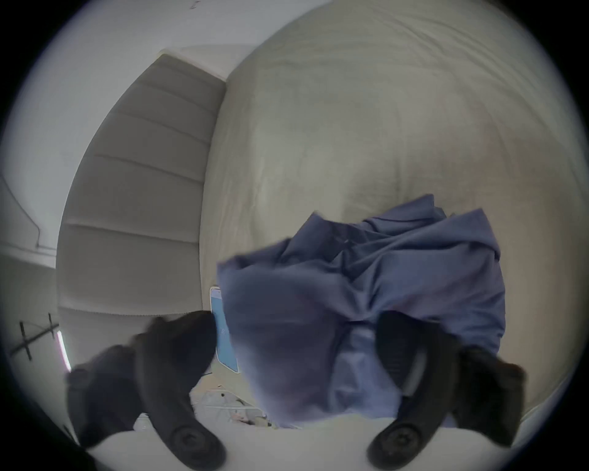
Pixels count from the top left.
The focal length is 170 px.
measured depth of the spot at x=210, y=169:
35.1 centimeters.
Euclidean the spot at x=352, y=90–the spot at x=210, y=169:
32.8 centimeters.
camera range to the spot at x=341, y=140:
17.2 centimeters.
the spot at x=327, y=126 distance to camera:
18.4 centimeters.
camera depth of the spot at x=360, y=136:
15.9 centimeters.
